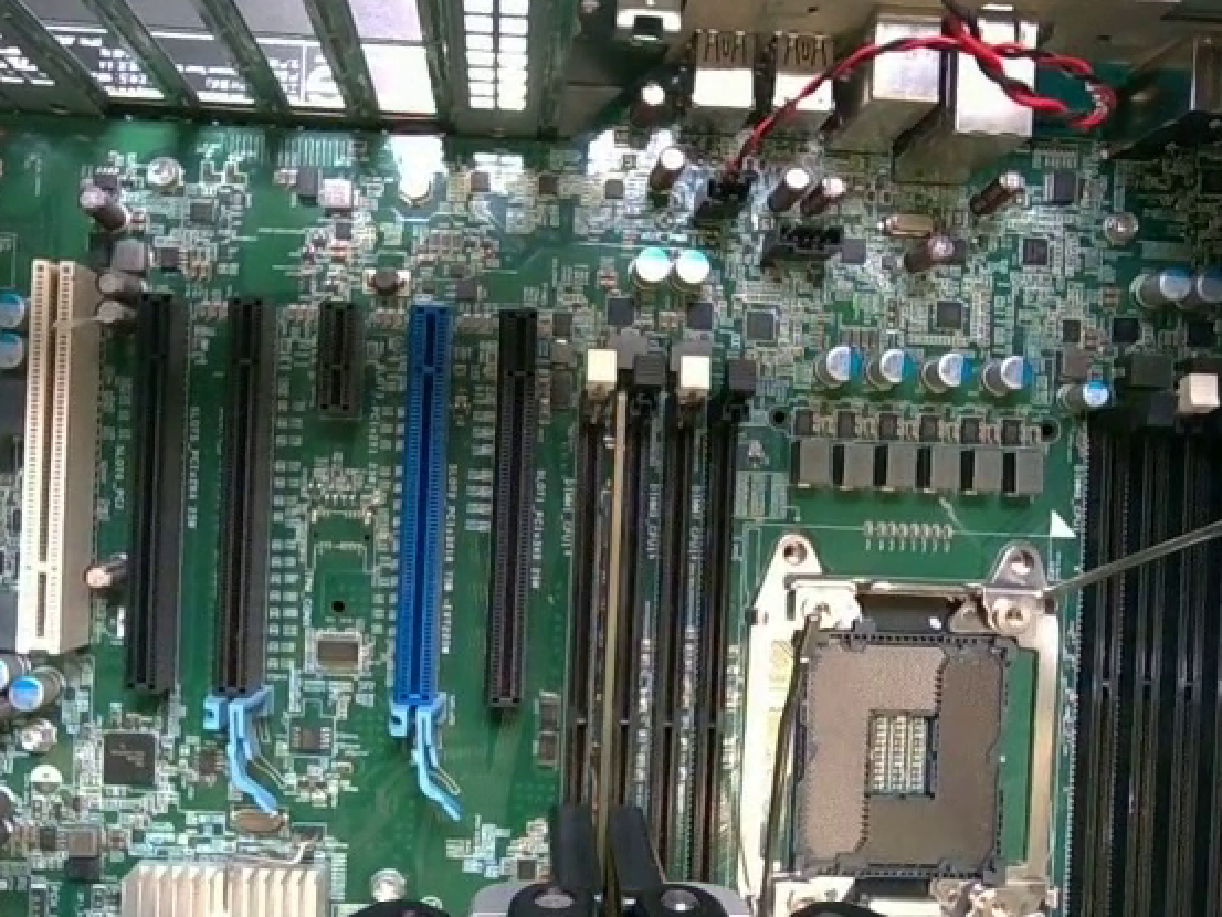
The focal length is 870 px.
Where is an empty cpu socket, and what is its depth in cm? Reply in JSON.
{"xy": [904, 743], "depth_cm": 20.9}
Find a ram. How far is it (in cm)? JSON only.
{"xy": [613, 630], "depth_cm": 20.1}
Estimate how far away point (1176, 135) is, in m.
0.20
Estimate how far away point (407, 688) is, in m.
0.20
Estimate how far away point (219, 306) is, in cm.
20.4
